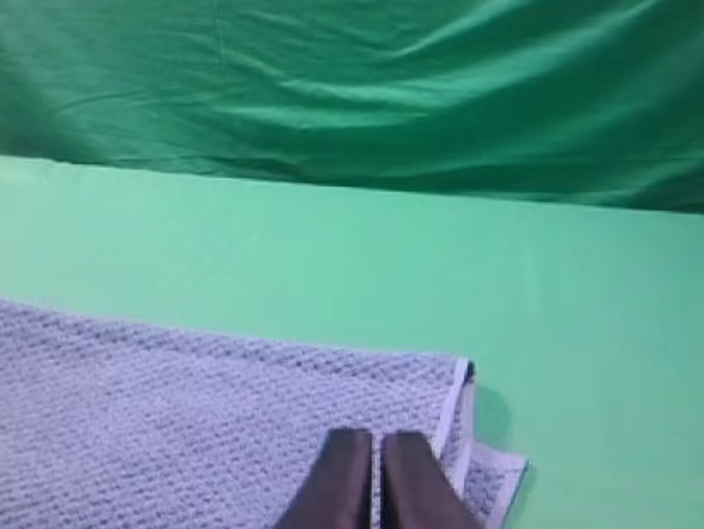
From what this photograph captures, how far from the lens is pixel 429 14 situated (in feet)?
2.448

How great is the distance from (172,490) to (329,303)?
0.740ft

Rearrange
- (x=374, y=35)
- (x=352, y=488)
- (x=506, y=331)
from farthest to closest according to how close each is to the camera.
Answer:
(x=374, y=35) > (x=506, y=331) > (x=352, y=488)

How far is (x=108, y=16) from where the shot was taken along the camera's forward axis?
2.774 ft

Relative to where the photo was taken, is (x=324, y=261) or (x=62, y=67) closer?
(x=324, y=261)

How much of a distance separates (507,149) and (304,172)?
0.213 meters

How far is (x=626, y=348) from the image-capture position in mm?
537

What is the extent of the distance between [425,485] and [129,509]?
337mm

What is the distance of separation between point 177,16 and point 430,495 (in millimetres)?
796

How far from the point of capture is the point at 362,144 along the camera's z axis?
0.825 m

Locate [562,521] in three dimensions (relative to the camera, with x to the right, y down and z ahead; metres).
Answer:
(0.103, 0.125, 0.414)

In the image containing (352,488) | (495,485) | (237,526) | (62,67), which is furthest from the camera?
(62,67)

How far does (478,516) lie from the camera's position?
0.414 m

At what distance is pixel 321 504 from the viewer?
94 millimetres

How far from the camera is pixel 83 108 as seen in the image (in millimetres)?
905

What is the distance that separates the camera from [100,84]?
88.7cm

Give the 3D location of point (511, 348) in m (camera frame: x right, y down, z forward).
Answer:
(0.103, 0.054, 0.546)

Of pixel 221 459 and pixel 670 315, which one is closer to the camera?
pixel 221 459

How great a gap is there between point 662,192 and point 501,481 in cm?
40.6

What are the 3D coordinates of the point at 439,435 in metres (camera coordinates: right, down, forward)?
(0.045, 0.089, 0.438)

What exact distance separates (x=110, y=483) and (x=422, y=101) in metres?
0.482

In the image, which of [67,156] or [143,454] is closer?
[143,454]

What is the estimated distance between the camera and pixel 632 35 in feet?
2.261
